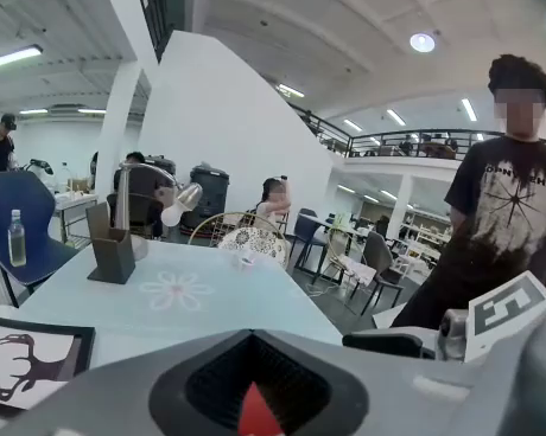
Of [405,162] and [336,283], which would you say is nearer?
[336,283]

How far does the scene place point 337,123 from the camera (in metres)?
5.545

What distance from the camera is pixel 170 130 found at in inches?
98.63

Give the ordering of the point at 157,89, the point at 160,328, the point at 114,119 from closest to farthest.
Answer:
the point at 160,328 → the point at 114,119 → the point at 157,89

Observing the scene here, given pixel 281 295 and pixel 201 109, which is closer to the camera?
pixel 281 295

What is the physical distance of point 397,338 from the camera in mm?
153

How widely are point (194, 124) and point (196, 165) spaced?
0.682 m

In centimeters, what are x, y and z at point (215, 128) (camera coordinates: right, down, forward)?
(-92.3, -152.9, 279.5)

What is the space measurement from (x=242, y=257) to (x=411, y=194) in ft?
18.055

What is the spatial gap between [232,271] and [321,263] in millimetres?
1995

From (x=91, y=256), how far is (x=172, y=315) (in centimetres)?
30.0

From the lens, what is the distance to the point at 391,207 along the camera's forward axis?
552.0 centimetres

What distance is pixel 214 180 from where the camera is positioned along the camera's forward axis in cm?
242.4

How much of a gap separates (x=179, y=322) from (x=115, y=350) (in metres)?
0.112

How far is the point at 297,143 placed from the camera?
3.499 metres

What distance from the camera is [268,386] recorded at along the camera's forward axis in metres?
0.074

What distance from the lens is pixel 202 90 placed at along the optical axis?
2.596m

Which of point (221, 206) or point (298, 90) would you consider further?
point (298, 90)

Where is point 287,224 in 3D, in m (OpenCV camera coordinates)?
(0.310, 0.133, 3.737)

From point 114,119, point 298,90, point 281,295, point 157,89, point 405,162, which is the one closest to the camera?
point 281,295

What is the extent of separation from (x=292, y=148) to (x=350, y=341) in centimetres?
363.3

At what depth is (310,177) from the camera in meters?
3.758

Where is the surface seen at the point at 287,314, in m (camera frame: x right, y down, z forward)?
(0.037, 0.209, 0.357)
